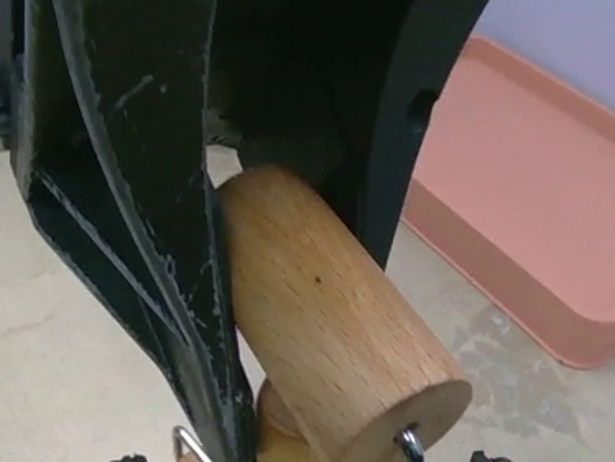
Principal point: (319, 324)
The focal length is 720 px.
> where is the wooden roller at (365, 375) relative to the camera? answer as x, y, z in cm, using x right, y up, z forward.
0.8, -0.9, 11.7
